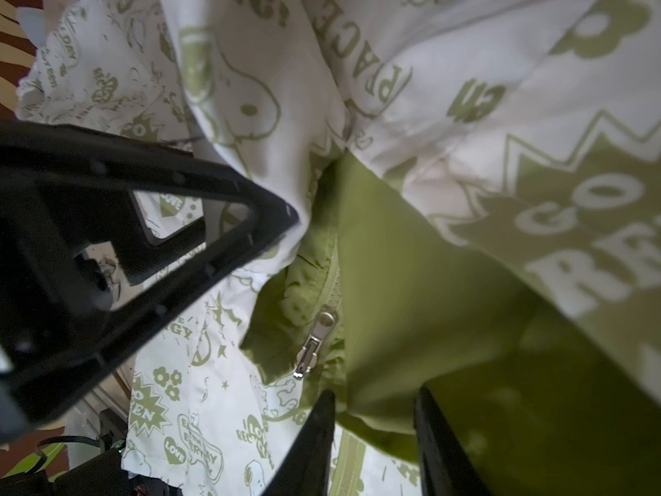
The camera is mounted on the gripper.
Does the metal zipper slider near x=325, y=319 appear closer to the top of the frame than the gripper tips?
Yep.
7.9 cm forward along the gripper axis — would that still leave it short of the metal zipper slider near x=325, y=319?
nope
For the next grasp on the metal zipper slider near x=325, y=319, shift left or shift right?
Going by the photo, left.
